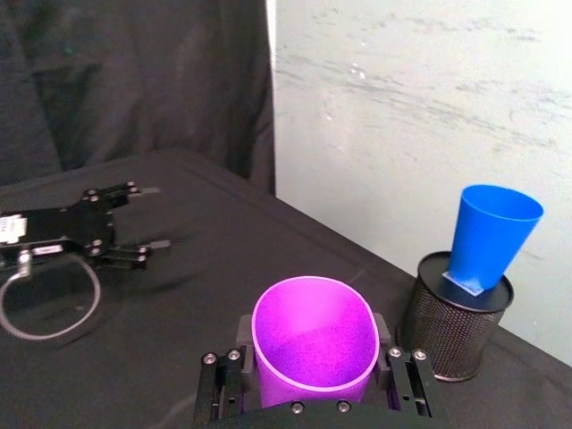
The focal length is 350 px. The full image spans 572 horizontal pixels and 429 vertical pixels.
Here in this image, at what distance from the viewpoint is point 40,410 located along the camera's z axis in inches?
12.09

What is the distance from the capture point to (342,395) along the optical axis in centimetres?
12.5

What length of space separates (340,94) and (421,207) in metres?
0.312

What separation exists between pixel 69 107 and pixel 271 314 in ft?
2.344

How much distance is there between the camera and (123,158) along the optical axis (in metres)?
0.776

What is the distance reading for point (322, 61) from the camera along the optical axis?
0.811 metres

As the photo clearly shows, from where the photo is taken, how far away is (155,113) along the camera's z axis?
78.4 cm

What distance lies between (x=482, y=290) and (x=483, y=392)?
0.103 metres

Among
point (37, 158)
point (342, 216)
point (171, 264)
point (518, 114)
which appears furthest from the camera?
point (342, 216)

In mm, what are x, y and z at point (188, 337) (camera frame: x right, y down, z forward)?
(-105, 132, 379)

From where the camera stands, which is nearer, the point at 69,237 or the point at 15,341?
the point at 69,237

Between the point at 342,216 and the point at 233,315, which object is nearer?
the point at 233,315

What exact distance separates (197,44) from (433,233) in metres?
0.653

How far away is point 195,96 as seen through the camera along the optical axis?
2.678 feet

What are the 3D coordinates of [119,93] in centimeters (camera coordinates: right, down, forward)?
(-34.5, -25.3, 72.7)

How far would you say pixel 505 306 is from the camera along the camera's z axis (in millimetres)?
299

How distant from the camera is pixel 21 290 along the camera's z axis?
1.405ft

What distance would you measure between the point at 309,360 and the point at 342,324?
0.027 metres

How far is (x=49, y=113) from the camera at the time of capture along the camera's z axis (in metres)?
0.665

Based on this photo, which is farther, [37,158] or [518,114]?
[37,158]

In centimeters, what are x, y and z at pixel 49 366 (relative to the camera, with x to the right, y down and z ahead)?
(-23.2, 14.9, 34.2)

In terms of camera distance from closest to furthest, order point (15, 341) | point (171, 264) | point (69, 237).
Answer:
point (69, 237) < point (15, 341) < point (171, 264)

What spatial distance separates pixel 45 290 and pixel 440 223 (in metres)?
0.677
